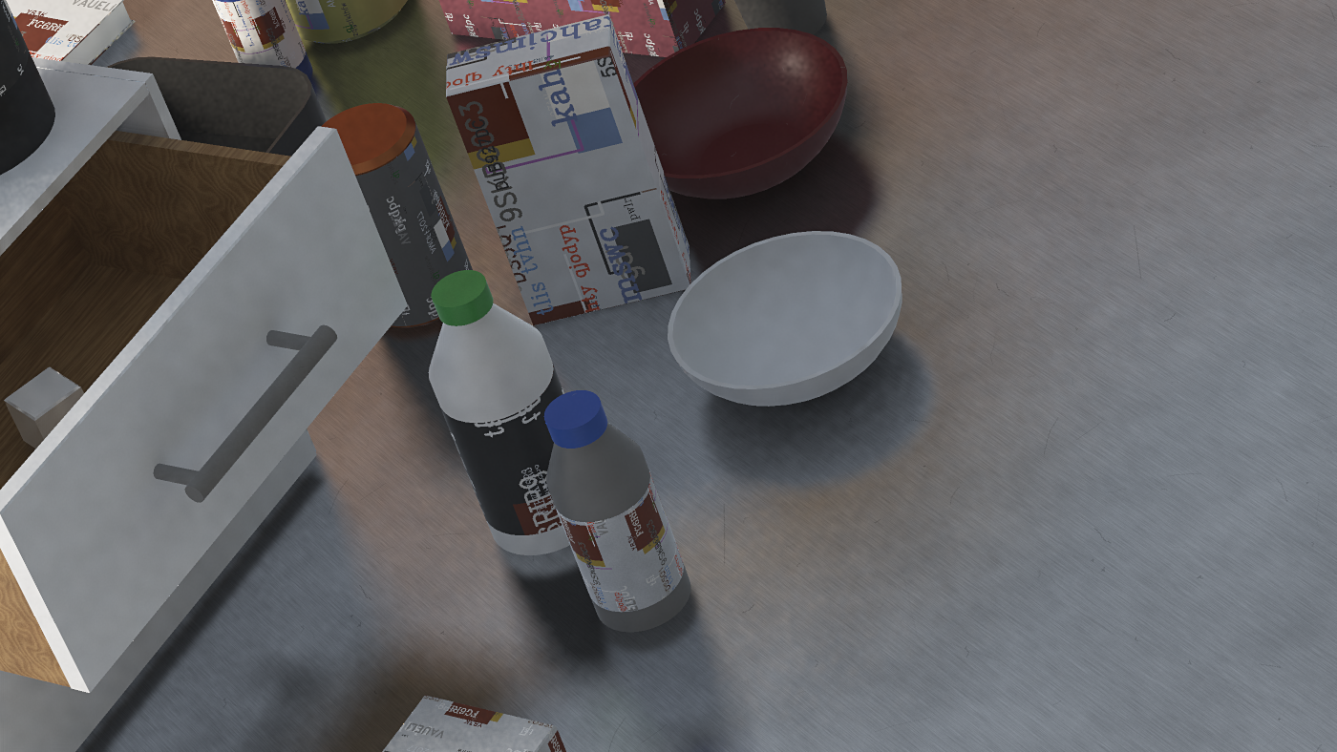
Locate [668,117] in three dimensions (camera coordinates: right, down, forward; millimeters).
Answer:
(0, -155, 2501)

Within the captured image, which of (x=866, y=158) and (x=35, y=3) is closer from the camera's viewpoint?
(x=866, y=158)

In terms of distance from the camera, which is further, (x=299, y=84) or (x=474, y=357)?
(x=299, y=84)

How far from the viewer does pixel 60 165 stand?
216.9 centimetres

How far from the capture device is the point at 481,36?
2656mm

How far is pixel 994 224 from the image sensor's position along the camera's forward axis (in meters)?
2.367

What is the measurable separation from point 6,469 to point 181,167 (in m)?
0.185

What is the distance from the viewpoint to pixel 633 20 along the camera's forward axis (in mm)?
2574

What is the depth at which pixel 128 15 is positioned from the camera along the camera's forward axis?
2.783 m

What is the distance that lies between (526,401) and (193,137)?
53.9 cm

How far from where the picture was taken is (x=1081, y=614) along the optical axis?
2.105m

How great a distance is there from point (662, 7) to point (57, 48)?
17.48 inches

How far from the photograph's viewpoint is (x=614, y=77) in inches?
90.69

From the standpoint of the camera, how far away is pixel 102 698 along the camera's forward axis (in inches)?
87.93

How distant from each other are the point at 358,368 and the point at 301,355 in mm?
330

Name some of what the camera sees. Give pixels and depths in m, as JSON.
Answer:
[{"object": "bottle", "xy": [498, 410], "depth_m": 2.191}]

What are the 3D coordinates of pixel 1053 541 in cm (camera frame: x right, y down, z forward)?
(19.9, 8.5, 215.2)
